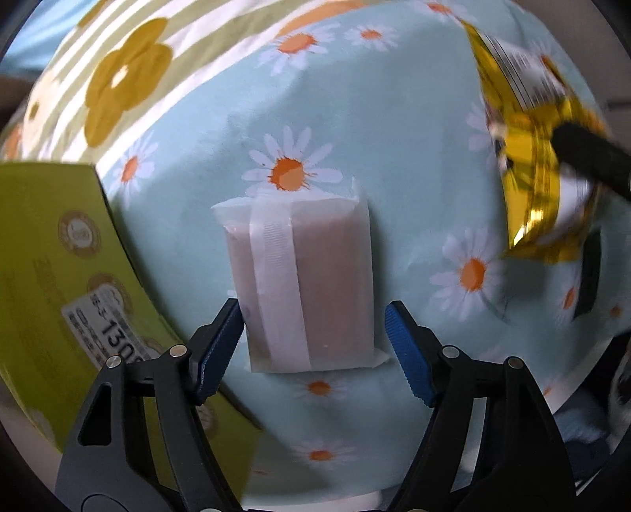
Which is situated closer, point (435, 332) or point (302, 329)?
point (302, 329)

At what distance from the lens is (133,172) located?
13.7 centimetres

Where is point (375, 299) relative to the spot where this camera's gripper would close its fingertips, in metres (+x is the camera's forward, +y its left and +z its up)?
(0.002, -0.034, 0.002)

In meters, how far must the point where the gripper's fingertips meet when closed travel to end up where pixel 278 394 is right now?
0.076

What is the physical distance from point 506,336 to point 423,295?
3.69 inches

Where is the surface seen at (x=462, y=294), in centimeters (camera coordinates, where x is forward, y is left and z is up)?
(13.1, -9.3, -3.3)

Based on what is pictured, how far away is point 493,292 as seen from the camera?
0.130 m

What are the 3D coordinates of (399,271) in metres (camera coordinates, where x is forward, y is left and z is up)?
(0.131, -0.047, -0.017)

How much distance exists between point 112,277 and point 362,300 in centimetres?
13.8

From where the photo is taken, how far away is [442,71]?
11.9 centimetres

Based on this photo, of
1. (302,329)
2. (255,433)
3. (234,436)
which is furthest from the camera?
(255,433)

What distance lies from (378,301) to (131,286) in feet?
0.495

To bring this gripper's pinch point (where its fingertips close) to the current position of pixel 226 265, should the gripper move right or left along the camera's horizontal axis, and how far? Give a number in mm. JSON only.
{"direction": "left", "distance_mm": 52}

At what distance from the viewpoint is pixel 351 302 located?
101 mm

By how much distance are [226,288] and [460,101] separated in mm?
194

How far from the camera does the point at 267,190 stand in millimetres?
130

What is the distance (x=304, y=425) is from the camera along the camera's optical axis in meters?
0.146

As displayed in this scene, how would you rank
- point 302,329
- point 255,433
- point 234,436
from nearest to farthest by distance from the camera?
point 302,329
point 234,436
point 255,433

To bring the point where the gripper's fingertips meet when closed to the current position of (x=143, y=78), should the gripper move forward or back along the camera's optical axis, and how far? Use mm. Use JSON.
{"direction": "forward", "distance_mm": 153}

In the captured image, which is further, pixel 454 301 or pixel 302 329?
pixel 454 301

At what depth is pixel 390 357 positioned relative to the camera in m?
0.135

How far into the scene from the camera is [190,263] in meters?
0.134

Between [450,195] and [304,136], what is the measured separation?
92mm

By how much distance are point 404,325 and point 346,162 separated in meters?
0.089

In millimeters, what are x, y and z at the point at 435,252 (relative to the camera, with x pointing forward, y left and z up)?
(129, -70, -6)

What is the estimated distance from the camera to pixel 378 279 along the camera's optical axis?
132 mm

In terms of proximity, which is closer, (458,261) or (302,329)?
(302,329)
